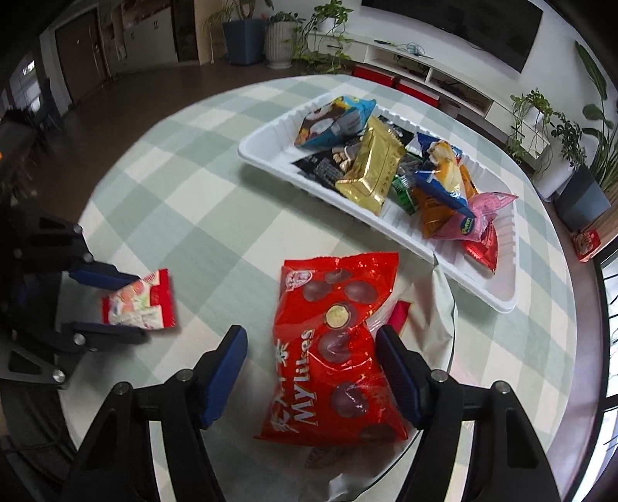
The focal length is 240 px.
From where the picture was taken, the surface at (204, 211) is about 7.0 in away.
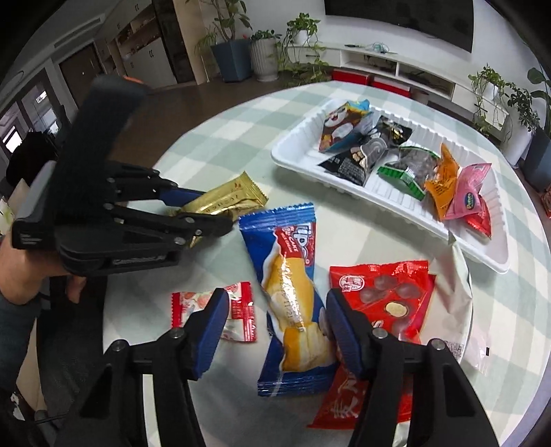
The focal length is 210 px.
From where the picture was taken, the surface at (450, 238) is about 4.5 in away.
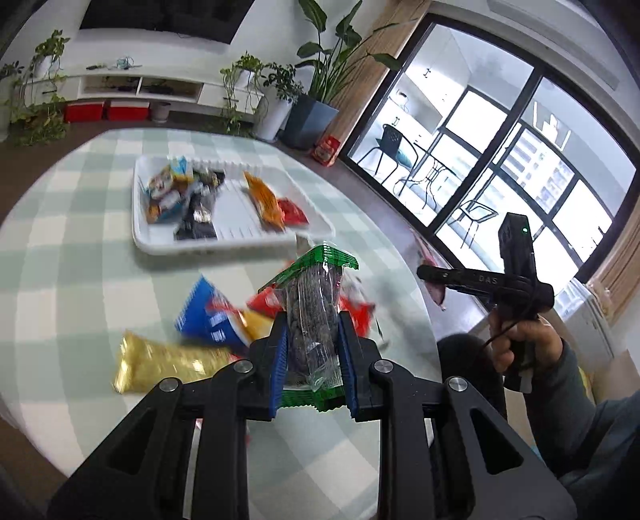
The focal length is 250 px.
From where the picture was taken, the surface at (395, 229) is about 86.6 in away.
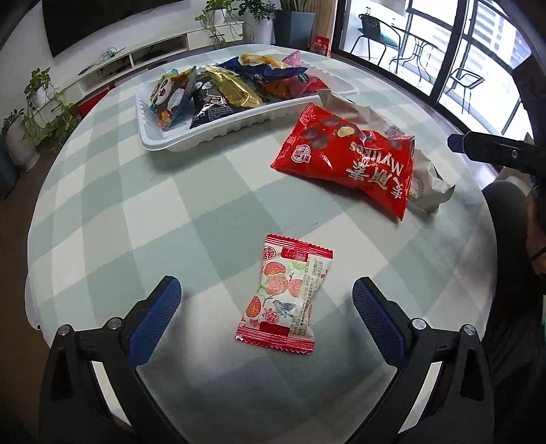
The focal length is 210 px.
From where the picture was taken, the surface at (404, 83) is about 66.0 in away.
